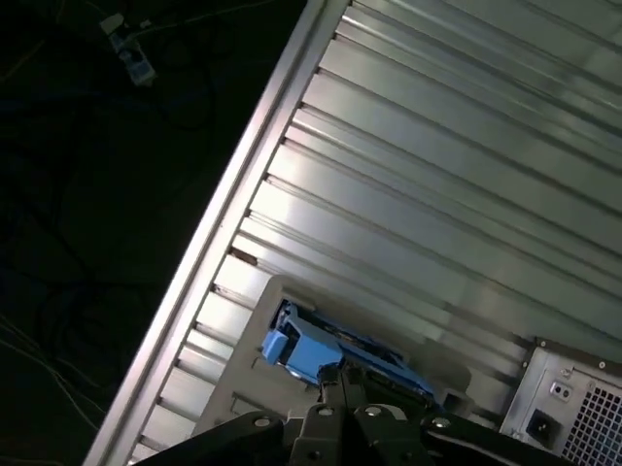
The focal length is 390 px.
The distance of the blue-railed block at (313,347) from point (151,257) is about 108.3 cm.
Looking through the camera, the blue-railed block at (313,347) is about 21.5 cm away.
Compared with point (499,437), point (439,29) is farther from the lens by 28.8 cm.
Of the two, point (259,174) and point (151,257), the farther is point (151,257).
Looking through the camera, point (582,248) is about 38.4 cm away.
